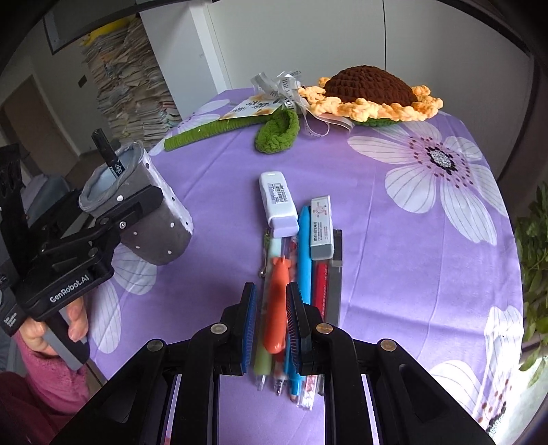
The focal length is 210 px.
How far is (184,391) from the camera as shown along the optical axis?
0.154 ft

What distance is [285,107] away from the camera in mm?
259

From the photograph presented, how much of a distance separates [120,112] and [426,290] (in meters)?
1.609

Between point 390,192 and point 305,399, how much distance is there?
0.649ft

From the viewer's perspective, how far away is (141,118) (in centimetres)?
93.4

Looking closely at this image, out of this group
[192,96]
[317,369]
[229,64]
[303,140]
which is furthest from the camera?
[192,96]

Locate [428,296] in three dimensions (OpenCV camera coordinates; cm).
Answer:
(12.2, 4.9, 12.6)

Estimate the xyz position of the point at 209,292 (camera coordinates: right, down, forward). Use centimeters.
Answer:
(-5.1, 4.8, 16.2)

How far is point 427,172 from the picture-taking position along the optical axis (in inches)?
7.72

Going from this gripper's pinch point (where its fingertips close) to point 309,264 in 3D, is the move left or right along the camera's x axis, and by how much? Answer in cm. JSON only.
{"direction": "right", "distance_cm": 2.5}

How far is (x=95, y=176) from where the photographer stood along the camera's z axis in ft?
0.438

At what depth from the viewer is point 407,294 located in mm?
132

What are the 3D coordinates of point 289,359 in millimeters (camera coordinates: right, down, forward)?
(11, 80, 117)

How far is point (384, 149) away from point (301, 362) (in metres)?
0.260

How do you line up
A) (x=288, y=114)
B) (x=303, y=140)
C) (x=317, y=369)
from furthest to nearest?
(x=303, y=140) → (x=288, y=114) → (x=317, y=369)

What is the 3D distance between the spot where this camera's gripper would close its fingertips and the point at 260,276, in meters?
0.036

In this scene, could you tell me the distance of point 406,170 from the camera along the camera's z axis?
20.2 centimetres

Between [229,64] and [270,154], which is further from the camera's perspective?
[229,64]

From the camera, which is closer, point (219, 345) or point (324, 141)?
point (219, 345)

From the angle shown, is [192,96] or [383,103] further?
[192,96]

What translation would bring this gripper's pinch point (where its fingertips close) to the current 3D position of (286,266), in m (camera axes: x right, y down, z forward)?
(0.009, -0.013, 0.019)

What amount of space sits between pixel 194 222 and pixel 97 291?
0.507ft

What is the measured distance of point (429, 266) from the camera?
0.140 m

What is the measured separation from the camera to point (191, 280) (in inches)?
6.75

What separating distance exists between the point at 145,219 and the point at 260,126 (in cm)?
22.6

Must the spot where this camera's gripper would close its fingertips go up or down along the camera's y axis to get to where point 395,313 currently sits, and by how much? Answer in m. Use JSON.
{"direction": "down", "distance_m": 0.022}

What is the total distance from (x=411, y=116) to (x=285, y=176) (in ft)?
0.539
